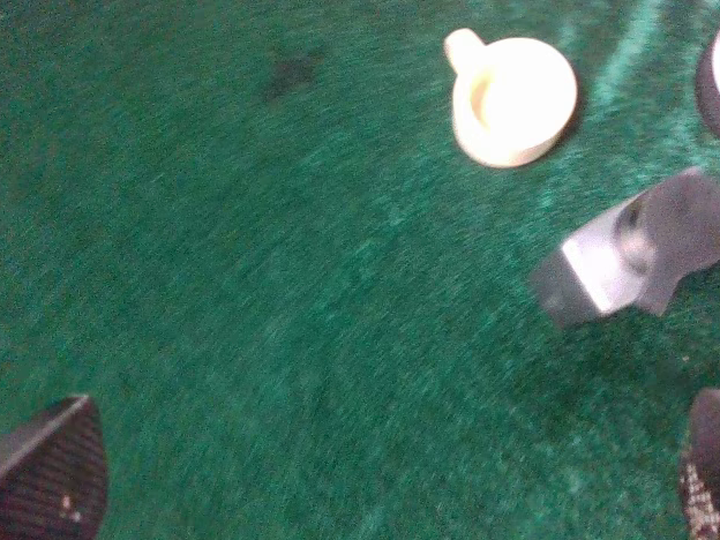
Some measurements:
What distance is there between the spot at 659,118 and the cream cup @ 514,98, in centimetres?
8.0 cm
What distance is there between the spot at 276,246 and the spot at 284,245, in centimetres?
0.4 cm
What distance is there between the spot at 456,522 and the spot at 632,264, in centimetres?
16.9 cm
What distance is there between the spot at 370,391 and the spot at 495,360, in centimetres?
6.7 cm
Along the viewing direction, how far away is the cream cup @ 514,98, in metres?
0.375 m
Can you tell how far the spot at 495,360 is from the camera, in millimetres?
364 mm
